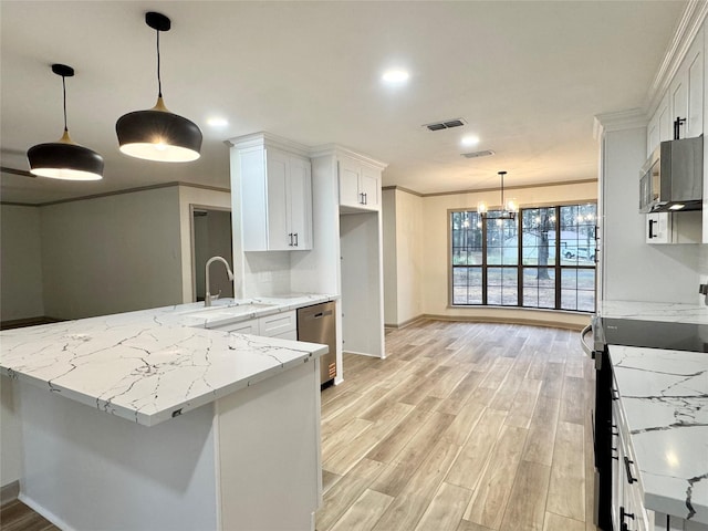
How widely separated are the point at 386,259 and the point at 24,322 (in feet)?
25.9

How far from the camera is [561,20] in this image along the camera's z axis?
1.89m

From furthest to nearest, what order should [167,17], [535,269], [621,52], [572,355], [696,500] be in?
[535,269]
[572,355]
[621,52]
[167,17]
[696,500]

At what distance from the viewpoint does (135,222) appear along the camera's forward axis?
6.70 meters

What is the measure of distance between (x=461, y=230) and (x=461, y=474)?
18.3 ft

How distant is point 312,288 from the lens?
14.3 feet

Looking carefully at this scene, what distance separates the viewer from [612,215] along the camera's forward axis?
3289 millimetres

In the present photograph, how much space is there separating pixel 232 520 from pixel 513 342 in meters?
5.14

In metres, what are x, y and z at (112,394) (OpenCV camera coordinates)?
(-0.82, 0.44, 1.28)

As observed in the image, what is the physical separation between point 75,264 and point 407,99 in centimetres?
797

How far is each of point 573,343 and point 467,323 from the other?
6.27 ft

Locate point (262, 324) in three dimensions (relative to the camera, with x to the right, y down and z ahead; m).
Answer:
(-0.79, 0.51, 3.30)

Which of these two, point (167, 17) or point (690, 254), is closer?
point (167, 17)

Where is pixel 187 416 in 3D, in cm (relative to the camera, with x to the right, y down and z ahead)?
(-63, 57, 143)

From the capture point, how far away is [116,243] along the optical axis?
7039 mm

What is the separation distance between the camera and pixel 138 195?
6.62m

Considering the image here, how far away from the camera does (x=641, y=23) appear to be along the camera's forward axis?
1.93 m

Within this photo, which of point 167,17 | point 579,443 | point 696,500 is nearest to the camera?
point 696,500

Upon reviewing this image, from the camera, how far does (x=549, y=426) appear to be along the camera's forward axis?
306 centimetres

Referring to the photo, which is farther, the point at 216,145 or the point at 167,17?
the point at 216,145

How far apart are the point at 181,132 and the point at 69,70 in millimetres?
1172

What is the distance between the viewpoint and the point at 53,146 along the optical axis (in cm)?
217

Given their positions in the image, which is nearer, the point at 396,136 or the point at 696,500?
the point at 696,500
